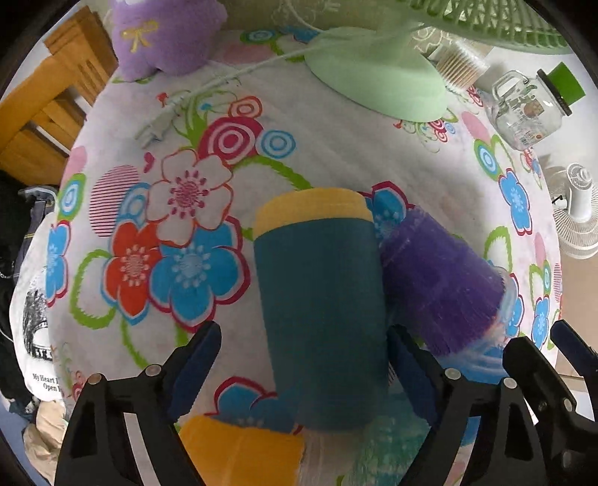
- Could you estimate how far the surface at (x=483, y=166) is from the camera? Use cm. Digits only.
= 19
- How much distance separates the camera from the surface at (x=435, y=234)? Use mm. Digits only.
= 108
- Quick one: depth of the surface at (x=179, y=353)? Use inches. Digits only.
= 3
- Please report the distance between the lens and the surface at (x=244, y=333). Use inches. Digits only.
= 6
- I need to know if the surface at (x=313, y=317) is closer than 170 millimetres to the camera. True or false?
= True
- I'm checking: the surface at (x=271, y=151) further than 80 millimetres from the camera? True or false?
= True
